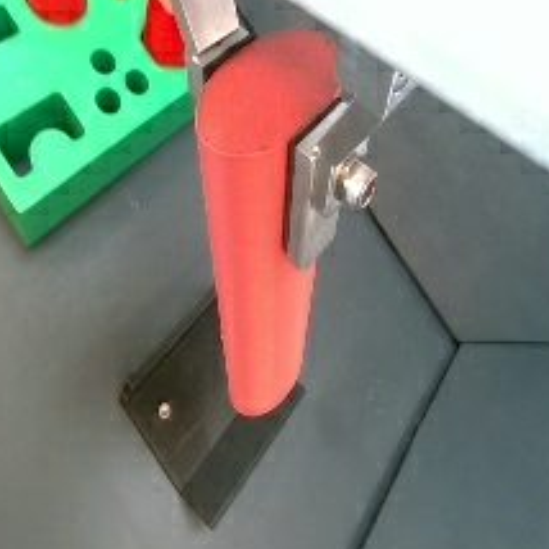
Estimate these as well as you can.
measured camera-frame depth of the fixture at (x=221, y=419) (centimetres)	35.3
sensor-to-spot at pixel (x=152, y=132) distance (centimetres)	37.8
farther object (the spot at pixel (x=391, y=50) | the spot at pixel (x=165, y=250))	spot at pixel (x=165, y=250)
